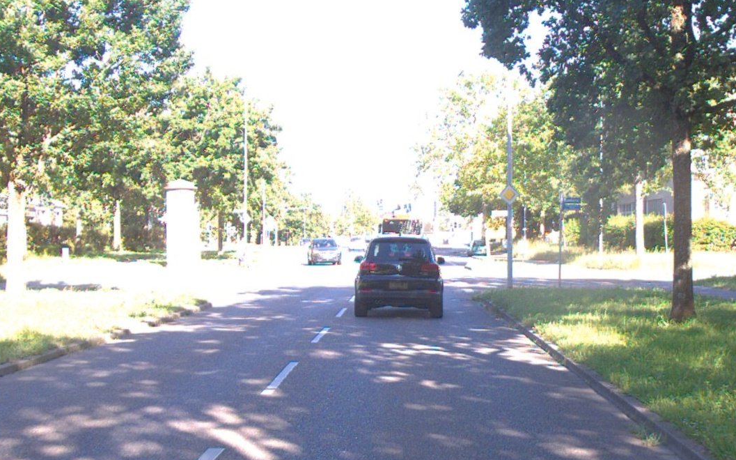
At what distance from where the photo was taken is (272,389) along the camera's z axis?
1187 centimetres

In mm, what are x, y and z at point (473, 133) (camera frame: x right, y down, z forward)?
(5795, -5058, 61623)

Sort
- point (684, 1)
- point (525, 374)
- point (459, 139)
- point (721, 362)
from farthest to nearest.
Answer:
point (459, 139), point (684, 1), point (525, 374), point (721, 362)

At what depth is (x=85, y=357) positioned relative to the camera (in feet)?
53.4

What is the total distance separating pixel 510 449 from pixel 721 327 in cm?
1004

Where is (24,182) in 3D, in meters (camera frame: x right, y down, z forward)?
(-8.70, -1.15, 29.09)

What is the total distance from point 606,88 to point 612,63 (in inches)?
40.5

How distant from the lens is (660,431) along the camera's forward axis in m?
9.24

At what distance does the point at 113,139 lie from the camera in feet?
96.2

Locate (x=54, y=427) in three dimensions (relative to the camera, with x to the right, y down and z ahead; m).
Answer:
(-2.69, 1.62, 9.82)

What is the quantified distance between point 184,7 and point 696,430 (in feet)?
68.4

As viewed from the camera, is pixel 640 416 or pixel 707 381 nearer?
pixel 640 416

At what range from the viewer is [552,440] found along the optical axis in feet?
29.1

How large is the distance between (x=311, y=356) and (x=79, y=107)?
62.6ft

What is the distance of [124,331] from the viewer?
19780 millimetres

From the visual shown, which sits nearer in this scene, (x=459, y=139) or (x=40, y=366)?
(x=40, y=366)

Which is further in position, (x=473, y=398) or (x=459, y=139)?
(x=459, y=139)

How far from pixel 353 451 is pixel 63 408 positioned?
3.72m

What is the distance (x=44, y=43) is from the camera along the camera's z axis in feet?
88.7

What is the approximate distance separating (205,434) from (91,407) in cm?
226

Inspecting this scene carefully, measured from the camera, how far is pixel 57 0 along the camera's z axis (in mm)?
27028

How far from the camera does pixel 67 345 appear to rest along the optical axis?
56.0 feet

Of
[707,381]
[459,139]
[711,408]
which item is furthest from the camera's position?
[459,139]
